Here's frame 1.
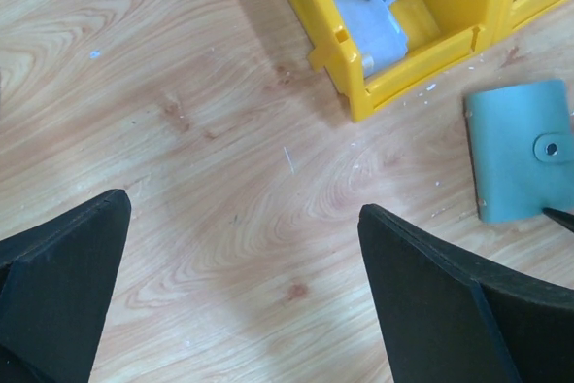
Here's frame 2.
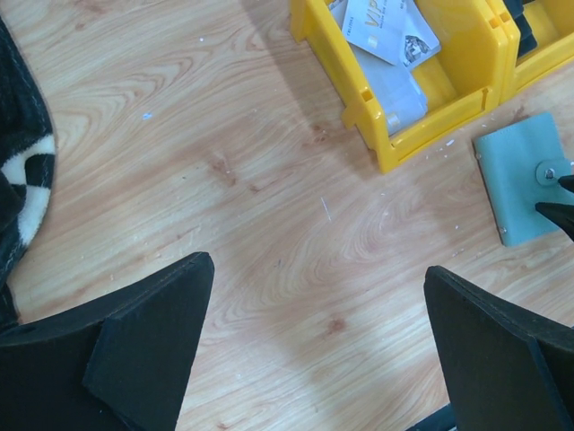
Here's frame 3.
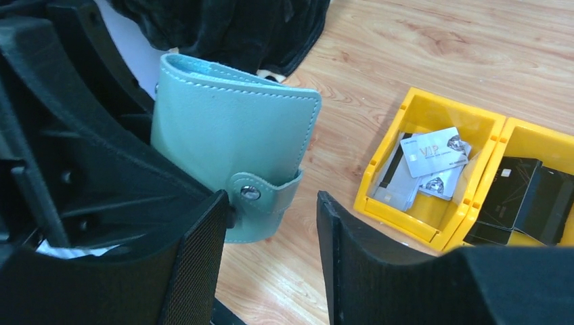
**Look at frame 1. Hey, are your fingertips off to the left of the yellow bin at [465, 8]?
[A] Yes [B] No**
A

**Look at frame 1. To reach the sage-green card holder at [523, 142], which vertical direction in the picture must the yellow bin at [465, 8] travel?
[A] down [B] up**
A

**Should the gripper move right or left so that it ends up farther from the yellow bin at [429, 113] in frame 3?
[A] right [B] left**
B

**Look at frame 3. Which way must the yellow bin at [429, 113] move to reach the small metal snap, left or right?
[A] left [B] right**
A

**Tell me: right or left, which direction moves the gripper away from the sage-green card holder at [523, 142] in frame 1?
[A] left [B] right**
A

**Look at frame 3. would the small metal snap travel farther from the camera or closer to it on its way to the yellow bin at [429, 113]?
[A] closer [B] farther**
B

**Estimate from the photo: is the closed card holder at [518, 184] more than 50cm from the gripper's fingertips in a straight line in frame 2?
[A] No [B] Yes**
A

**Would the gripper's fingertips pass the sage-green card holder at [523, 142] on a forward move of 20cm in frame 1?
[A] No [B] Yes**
B

